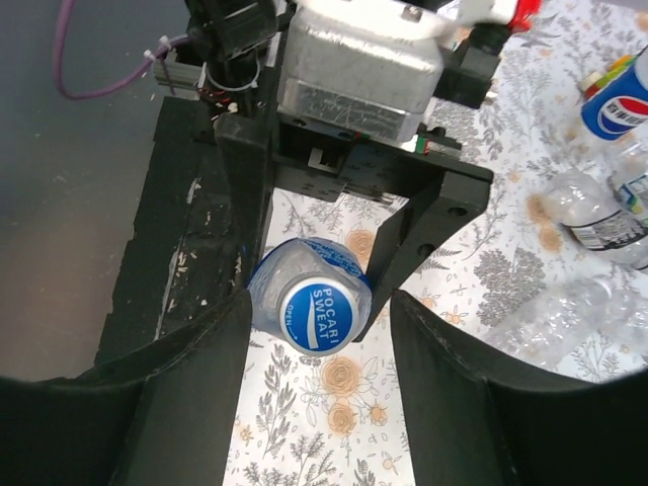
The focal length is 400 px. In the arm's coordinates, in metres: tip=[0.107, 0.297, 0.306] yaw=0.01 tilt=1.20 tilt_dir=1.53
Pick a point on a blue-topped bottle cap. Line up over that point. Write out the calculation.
Blue-topped bottle cap: at (318, 309)
Going straight down, the gripper lands at: (320, 298)
Error right in the picture ~ -0.001 m
Error up in the picture ~ -0.004 m
Picture right, in the arm's axes = (cos(yaw), sin(yaw)) = (cos(0.01), sin(0.01)) = (1.000, 0.010)
Picture up, in the arm's axes = (-sin(yaw), cos(yaw)) = (-0.010, 1.000)
Move = error right * picture right + error up * picture up = -0.001 * (1.000, 0.010) + (-0.004) * (-0.010, 1.000) = (-0.001, -0.004) m
New position = tip + move = (0.107, 0.297) + (-0.001, -0.004) = (0.106, 0.293) m
Distance to move = sqrt((-0.001)**2 + (-0.004)**2) = 0.004 m
Lined up before the move (within 0.02 m)? 0.004 < 0.02, so yes
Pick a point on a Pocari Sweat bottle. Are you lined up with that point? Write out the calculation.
Pocari Sweat bottle: at (309, 288)
Going straight down, the gripper lands at: (320, 298)
Error right in the picture ~ -0.005 m
Error up in the picture ~ 0.003 m
Picture right, in the arm's axes = (cos(yaw), sin(yaw)) = (cos(0.01), sin(0.01)) = (1.000, 0.010)
Picture up, in the arm's axes = (-sin(yaw), cos(yaw)) = (-0.010, 1.000)
Move = error right * picture right + error up * picture up = -0.005 * (1.000, 0.010) + 0.003 * (-0.010, 1.000) = (-0.005, 0.003) m
New position = tip + move = (0.107, 0.297) + (-0.005, 0.003) = (0.102, 0.300) m
Distance to move = sqrt((-0.005)**2 + 0.003**2) = 0.006 m
Lined up (within 0.02 m)? 0.006 < 0.02, so yes
